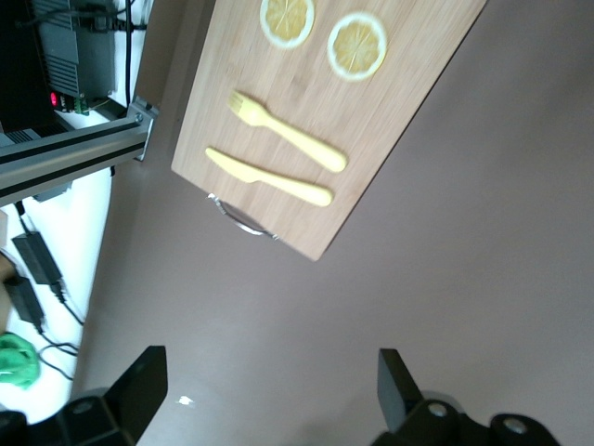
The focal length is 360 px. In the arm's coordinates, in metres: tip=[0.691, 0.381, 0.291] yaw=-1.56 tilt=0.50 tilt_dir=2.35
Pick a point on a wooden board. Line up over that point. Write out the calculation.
Wooden board: pixel (334, 103)
Where the gripper would land: (381, 170)
Error right in the picture ≈ -0.054 m
Error up in the picture ≈ 0.073 m
Picture right, in the arm's axes = (cos(yaw), sin(yaw)) = (cos(-1.56), sin(-1.56)) = (0.011, -1.000)
Picture up, in the arm's axes = (-sin(yaw), cos(yaw)) = (1.000, 0.011)
Move = error right × picture right + error up × picture up = -0.054 × (0.011, -1.000) + 0.073 × (1.000, 0.011) = (0.072, 0.055) m
New position = tip + move = (0.691, 0.381) + (0.072, 0.055) = (0.763, 0.436) m
Length of the move = √(0.072² + 0.055²) = 0.091 m
Already lined up (within 0.02 m)? 0.091 ≥ 0.02, so no
